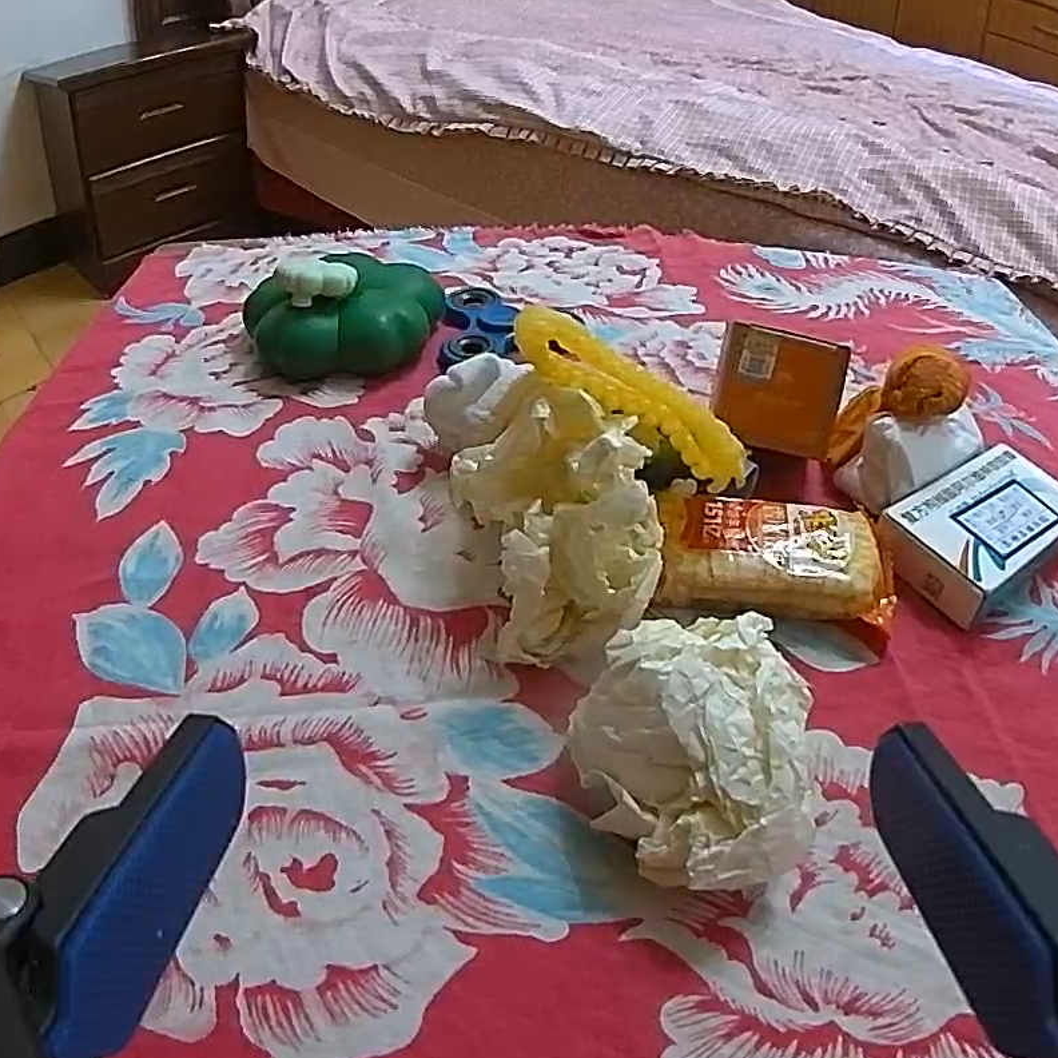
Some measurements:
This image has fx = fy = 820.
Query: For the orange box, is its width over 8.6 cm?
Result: no
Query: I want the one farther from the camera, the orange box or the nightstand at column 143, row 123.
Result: nightstand
